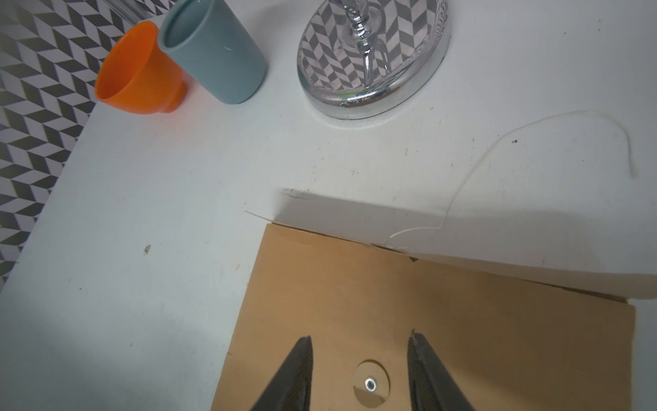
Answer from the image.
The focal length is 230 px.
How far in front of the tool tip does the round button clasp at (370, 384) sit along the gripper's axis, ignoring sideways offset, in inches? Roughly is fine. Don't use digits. One inch.
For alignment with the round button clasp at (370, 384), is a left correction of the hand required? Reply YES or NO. NO.
